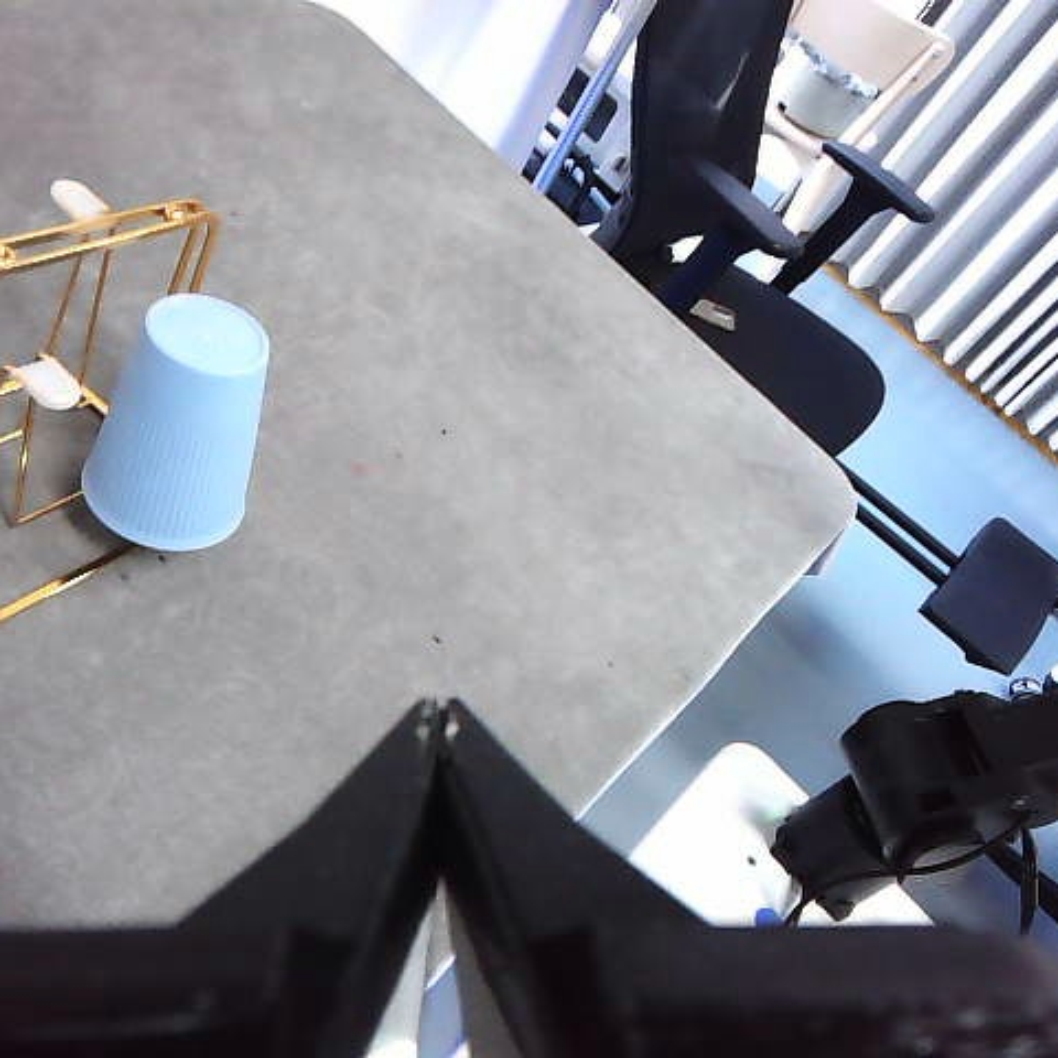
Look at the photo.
Quick question, how long is the pale blue ribbed cup located at 168,463 in meters? Digits only.

0.128

